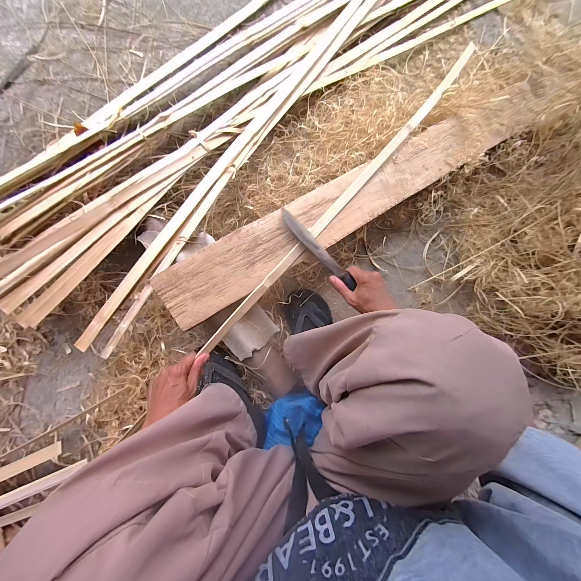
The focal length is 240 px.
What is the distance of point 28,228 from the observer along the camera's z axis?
1.767 feet

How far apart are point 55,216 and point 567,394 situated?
1.301 metres

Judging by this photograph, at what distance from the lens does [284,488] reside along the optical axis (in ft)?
1.033

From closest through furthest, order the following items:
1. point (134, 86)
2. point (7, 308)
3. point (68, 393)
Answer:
1. point (7, 308)
2. point (68, 393)
3. point (134, 86)

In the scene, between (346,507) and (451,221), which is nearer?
(346,507)

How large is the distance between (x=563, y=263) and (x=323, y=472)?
2.241 ft

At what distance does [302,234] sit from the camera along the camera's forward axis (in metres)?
0.507

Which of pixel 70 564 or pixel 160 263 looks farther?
pixel 160 263

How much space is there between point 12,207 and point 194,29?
631mm

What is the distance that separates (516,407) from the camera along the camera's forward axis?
0.511 feet

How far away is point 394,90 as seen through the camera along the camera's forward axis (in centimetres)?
62.7

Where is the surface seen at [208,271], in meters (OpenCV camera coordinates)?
(-0.165, -0.037, 0.488)

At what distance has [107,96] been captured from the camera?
0.608 metres

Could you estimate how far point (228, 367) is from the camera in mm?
560

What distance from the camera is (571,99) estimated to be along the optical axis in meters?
0.627

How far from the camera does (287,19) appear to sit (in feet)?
2.150

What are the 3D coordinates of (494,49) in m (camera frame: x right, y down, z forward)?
(0.598, -0.709, 0.718)

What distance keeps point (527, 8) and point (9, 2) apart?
1.489 m

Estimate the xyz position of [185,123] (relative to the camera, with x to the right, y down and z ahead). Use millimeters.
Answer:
(-270, -428, 627)

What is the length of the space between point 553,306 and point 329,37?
847 mm

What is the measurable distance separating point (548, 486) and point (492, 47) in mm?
1089

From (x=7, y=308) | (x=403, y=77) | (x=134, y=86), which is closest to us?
(x=7, y=308)
